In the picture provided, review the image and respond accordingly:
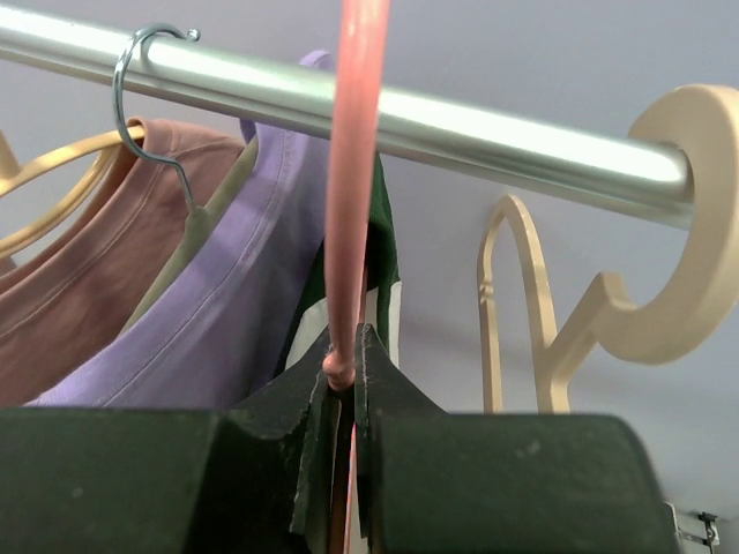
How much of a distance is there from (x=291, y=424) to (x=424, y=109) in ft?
0.312

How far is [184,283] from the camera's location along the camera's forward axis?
8.02 inches

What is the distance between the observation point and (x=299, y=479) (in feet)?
0.238

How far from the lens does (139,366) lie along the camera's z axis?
0.180 meters

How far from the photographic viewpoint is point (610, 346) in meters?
0.140

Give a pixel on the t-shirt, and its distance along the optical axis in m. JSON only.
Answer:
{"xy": [388, 271], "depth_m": 0.202}

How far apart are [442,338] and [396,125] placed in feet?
1.319

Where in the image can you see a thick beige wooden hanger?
(606, 317)

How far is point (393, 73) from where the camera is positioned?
35.5cm

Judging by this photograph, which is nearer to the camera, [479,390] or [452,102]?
[452,102]

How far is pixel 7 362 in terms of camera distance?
0.231m

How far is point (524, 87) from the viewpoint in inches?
13.17

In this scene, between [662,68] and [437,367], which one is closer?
[662,68]

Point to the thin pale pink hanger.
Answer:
(353,173)

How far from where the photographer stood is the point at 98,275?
0.900 feet

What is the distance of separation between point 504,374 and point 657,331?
0.416m

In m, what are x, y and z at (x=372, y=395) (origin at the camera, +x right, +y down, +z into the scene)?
(0.000, 0.021, 0.086)

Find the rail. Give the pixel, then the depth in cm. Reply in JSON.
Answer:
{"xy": [485, 125], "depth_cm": 12.5}

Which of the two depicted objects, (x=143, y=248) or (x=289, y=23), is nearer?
(x=143, y=248)

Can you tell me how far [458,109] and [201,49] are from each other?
8.4 cm

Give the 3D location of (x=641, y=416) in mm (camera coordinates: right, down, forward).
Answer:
(296, 144, 487)
